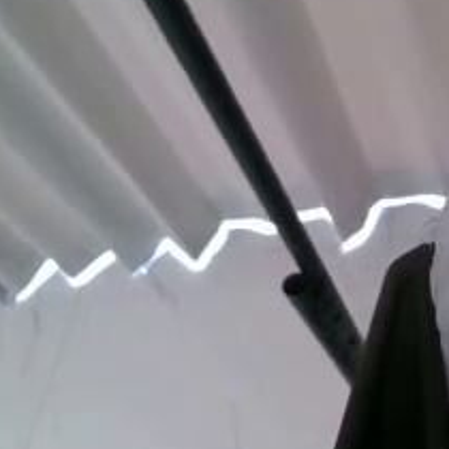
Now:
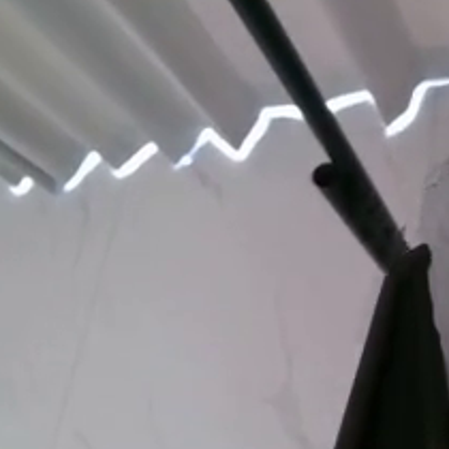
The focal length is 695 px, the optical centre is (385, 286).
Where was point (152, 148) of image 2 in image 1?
[111, 257]
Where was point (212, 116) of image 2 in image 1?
[172, 226]
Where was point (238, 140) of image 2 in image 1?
[197, 251]
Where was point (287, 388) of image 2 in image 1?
out of view
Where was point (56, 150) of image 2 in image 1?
[12, 260]
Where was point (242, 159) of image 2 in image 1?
[200, 270]
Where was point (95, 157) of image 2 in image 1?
[51, 265]
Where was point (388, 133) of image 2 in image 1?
[344, 249]
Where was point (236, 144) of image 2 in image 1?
[194, 255]
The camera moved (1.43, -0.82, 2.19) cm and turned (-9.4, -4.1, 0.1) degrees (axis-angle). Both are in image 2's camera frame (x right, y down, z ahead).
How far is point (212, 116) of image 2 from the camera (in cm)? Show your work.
Same point in image 1: (172, 226)
Lens distortion: small
Corrected for the turn = (172, 226) rotated by (9.4, 4.1, -0.1) degrees = (220, 111)
Parallax in x = 220 - 212 = 8 px, too small to triangulate
Estimated depth ≈ 156.4 cm
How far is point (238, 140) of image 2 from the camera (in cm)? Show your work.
Same point in image 1: (197, 251)
Lens distortion: small
Corrected for the turn = (197, 251) rotated by (9.4, 4.1, -0.1) degrees = (246, 137)
Parallax in x = 246 - 238 = 8 px, too small to triangulate
Estimated depth ≈ 165.2 cm
